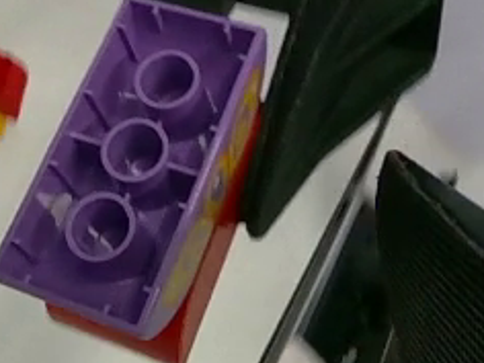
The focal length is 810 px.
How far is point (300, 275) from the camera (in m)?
0.664
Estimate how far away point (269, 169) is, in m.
0.176
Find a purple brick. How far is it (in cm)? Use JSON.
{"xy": [109, 230], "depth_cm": 14.9}
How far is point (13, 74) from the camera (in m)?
0.505
